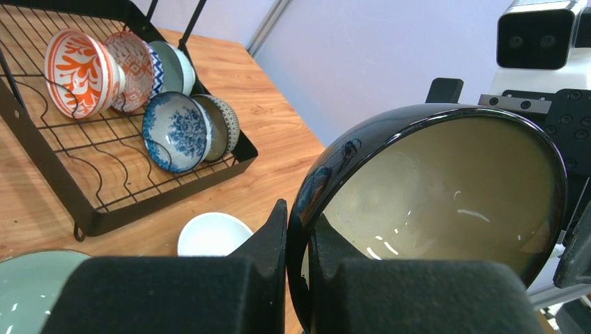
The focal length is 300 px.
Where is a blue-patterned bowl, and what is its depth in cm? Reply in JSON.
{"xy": [177, 131], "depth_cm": 48.4}
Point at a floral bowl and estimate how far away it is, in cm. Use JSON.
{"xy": [83, 69], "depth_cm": 42.8}
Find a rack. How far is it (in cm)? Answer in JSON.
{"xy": [111, 187], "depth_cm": 39.9}
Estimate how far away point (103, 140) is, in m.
0.432
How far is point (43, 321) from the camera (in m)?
0.254
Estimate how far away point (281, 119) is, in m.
0.806
